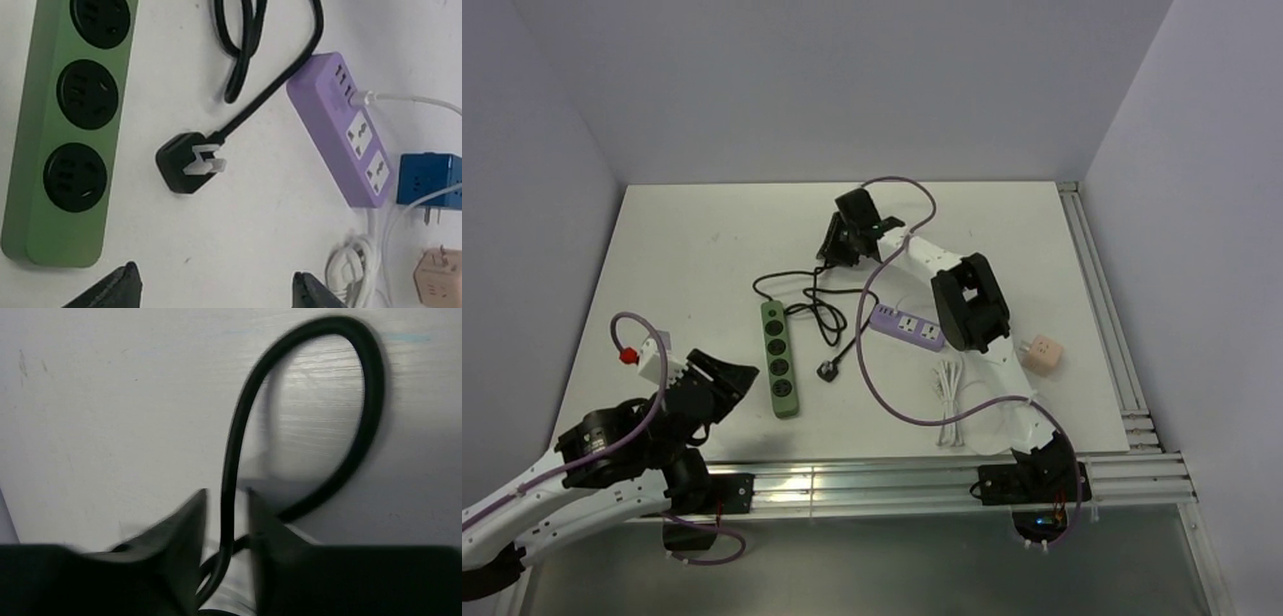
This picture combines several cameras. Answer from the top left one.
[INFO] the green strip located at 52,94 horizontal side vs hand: left
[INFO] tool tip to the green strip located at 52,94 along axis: 14 cm
